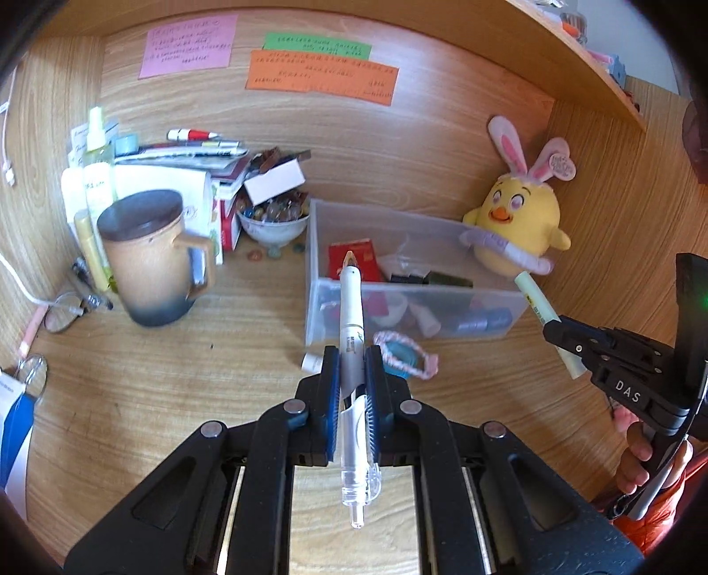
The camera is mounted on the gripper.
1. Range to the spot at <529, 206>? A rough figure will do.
13 inches
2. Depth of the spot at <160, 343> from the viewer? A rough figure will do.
8 inches
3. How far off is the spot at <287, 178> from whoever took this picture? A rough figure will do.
12 inches
